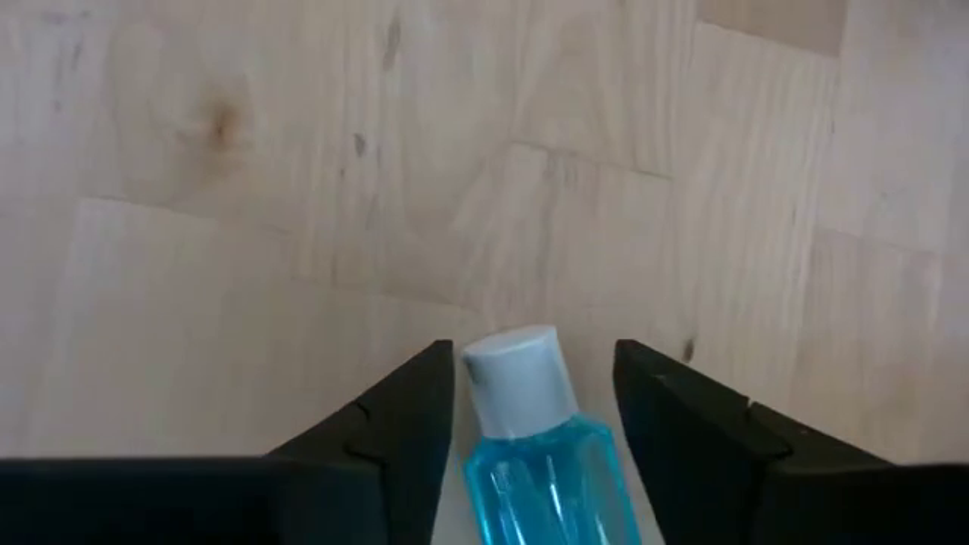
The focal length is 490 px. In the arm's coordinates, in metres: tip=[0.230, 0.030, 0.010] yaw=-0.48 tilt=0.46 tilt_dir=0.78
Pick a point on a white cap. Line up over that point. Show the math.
White cap: at (529, 432)
Where the gripper would land: (533, 357)
Offset right in the picture ~ -0.002 m
Offset up in the picture ~ -0.016 m
Picture right, in the arm's axes = (cos(yaw), sin(yaw)) = (cos(-0.48), sin(-0.48)) = (0.887, -0.462)
Picture up, in the arm's axes = (-sin(yaw), cos(yaw)) = (0.462, 0.887)
Move = offset right * picture right + offset up * picture up = -0.002 * (0.887, -0.462) + (-0.016) * (0.462, 0.887) = (-0.009, -0.013) m
Goal = tip + move = (0.230, 0.030) + (-0.009, -0.013) = (0.221, 0.017) m
Length of the move = sqrt((-0.009)**2 + (-0.013)**2) = 0.016 m
Lined up already (within 0.02 m)? 0.016 < 0.02, so yes
